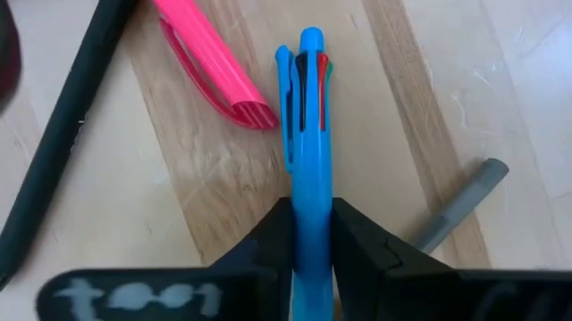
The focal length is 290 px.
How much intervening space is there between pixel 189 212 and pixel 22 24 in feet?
0.308

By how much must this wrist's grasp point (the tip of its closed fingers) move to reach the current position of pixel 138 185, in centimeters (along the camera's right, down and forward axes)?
(-6.7, -1.0, 0.1)

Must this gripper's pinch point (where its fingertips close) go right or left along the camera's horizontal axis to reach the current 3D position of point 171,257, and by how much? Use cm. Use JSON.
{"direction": "left", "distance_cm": 5.6}

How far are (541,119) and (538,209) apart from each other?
33mm

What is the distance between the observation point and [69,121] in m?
0.105

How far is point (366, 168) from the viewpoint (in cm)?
10.7

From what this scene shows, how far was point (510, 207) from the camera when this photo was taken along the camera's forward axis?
0.349ft

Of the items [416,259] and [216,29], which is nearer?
[416,259]

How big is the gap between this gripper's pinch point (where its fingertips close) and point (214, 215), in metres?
0.038

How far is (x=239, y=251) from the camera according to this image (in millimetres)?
67

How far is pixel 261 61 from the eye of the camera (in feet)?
0.346

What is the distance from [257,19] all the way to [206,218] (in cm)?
7.7

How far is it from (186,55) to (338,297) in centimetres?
10.3

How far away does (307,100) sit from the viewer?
89 mm

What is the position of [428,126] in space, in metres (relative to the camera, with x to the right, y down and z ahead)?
(0.051, -0.014, 0.105)

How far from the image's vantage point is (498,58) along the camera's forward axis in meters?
0.103

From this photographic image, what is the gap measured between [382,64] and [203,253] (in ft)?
0.320

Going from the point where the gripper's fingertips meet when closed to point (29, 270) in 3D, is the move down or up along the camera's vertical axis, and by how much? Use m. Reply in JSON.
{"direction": "down", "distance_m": 0.024}

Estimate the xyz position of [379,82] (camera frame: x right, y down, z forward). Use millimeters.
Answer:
(33, -29, 105)

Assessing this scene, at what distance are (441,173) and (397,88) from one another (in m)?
0.035

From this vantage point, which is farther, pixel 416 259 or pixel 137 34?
pixel 137 34

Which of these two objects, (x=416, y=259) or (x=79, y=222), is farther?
(x=79, y=222)

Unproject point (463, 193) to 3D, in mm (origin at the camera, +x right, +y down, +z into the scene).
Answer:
(64, 11, 104)

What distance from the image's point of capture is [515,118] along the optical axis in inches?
4.10

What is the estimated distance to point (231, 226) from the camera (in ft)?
0.362
